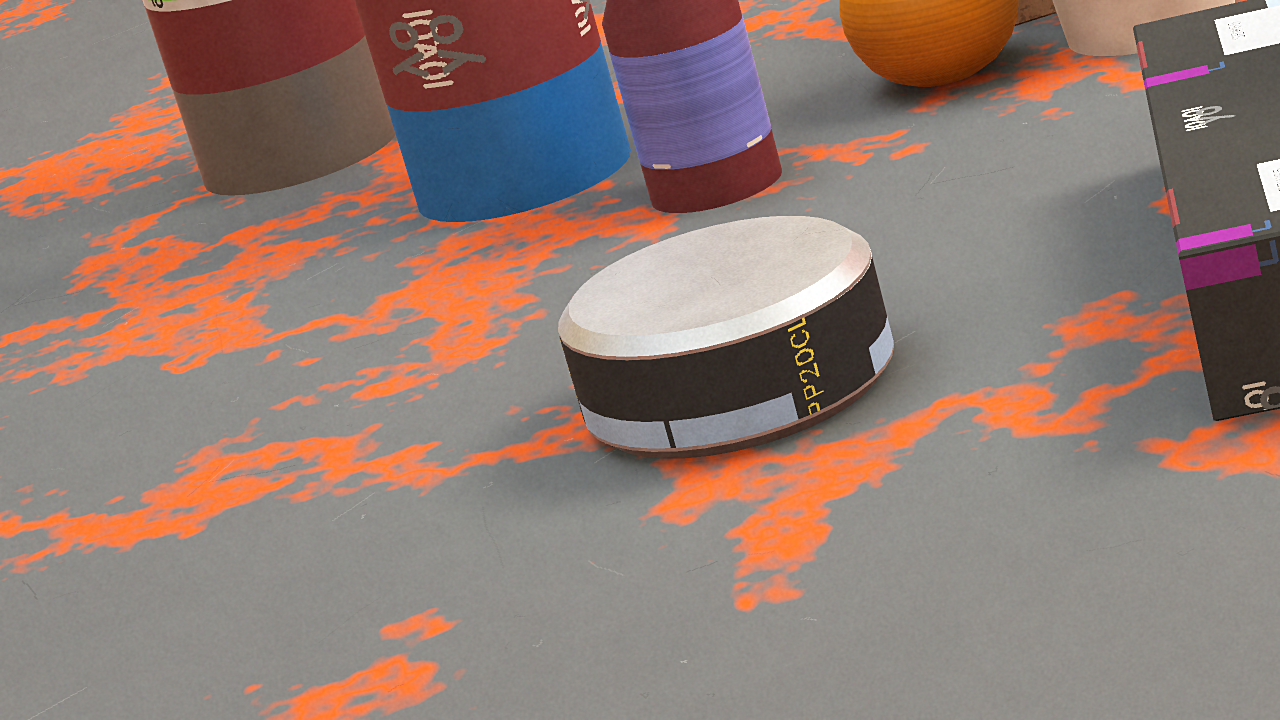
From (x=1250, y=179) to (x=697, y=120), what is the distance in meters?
0.256

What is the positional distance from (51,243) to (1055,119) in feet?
1.283

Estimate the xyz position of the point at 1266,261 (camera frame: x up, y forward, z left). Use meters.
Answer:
(0.023, 0.701, -0.144)

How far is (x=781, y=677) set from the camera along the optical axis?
656 millimetres

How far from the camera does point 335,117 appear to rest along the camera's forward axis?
1.115 m

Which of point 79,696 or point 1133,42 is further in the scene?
point 1133,42

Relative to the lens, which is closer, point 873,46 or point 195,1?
point 873,46

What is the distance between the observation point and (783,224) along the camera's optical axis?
82.2 centimetres

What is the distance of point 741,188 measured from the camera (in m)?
0.964

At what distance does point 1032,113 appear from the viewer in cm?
96.9

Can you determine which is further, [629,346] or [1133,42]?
[1133,42]

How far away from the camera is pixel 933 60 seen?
3.276 ft

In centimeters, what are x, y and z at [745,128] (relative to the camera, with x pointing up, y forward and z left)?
(7.3, 96.0, -3.3)

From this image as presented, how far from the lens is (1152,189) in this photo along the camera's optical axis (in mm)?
876

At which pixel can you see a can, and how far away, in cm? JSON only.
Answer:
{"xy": [726, 337], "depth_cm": 76.3}

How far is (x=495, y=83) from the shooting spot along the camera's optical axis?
3.274ft

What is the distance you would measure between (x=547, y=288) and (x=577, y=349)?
15.1 cm

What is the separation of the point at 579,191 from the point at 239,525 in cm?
23.8
